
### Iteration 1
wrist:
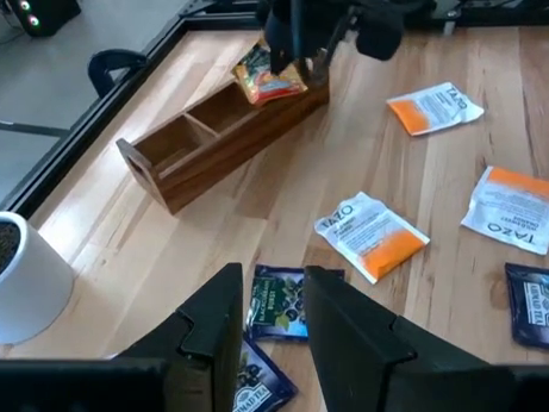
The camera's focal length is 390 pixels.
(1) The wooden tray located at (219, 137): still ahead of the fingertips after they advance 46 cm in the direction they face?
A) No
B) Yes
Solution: A) No

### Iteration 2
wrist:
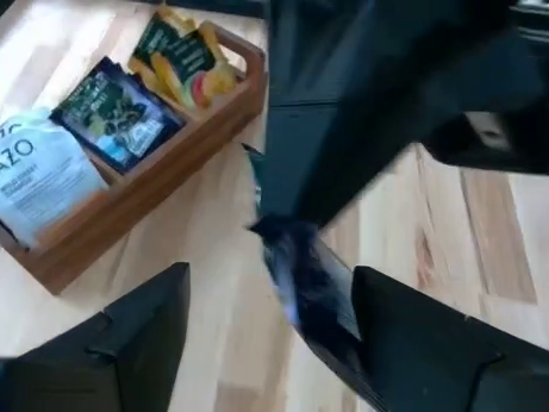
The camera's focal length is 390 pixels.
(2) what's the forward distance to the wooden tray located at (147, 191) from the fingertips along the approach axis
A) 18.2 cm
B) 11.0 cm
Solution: A) 18.2 cm

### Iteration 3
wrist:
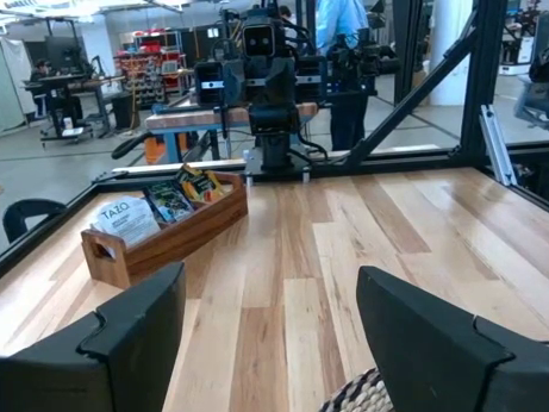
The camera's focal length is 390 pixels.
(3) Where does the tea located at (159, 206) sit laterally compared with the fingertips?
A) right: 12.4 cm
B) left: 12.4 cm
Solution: B) left: 12.4 cm
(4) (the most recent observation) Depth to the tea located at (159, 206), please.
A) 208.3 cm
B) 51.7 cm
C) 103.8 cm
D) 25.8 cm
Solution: B) 51.7 cm
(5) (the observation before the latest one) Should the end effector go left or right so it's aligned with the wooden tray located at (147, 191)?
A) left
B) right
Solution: A) left
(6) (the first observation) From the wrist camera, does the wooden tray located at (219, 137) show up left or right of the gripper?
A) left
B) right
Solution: A) left
